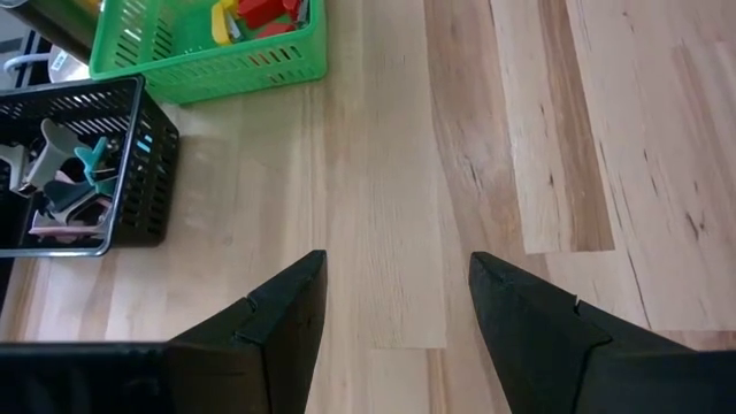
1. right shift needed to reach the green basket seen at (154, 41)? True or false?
false
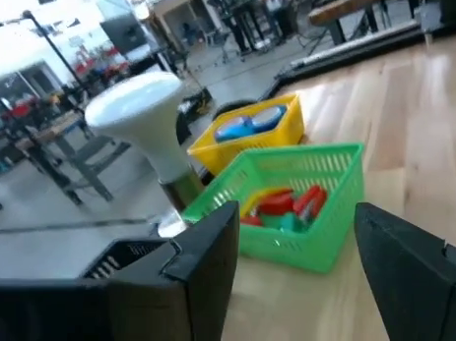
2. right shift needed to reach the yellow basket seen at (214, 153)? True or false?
false
